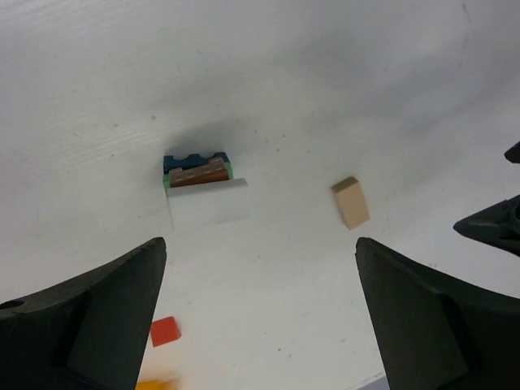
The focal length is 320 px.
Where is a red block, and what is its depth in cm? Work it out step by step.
Pixel: (165, 332)
Endpoints: (160, 319), (167, 342)
Apparent size = √((167 - 160)² + (342 - 319)²) = 24 px
Physical size ≈ 2.8 cm
Distance = focal length · physical size / apparent size = 320 · 2.8 / 24 = 37.3 cm
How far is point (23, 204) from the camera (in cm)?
28.1
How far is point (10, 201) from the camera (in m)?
0.277
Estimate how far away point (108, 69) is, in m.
0.253
